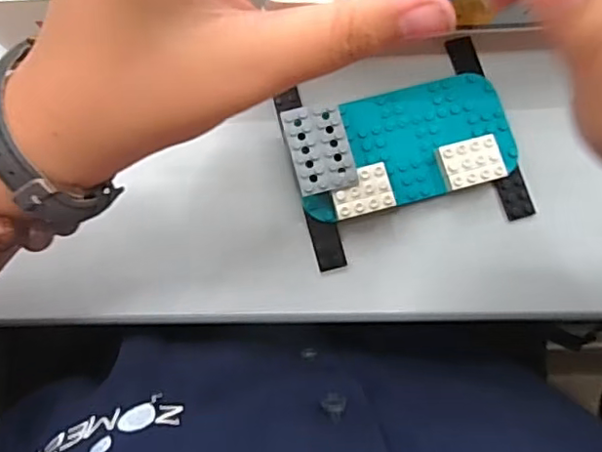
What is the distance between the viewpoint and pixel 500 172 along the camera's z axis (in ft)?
1.05

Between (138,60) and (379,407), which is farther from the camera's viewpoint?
(379,407)

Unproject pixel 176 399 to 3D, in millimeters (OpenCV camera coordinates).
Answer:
(-48, 63, 231)

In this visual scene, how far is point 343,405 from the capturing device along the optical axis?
0.25 meters

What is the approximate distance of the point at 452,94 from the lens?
1.091 ft

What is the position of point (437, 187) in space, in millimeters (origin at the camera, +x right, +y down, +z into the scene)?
(76, -24, 330)

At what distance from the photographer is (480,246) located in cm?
33.9

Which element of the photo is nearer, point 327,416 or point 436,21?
point 436,21

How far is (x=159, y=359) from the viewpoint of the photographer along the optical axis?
28.0 centimetres

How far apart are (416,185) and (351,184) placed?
0.04m

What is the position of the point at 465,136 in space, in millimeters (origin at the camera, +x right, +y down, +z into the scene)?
(93, -53, 332)

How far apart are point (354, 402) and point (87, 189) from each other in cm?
14.1

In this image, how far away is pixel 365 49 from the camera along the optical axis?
0.14 meters

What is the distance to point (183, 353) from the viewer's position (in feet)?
0.97

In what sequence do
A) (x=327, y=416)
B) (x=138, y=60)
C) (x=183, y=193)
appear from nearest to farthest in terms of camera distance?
(x=138, y=60)
(x=327, y=416)
(x=183, y=193)

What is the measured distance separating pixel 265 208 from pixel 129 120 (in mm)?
185

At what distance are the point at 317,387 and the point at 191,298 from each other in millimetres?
97

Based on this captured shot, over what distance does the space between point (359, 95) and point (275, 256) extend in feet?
0.34

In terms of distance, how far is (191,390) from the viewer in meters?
0.24

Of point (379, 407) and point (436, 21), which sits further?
point (379, 407)

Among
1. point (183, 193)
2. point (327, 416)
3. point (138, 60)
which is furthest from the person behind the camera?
point (183, 193)

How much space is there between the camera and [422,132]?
329mm

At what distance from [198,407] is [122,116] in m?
0.13
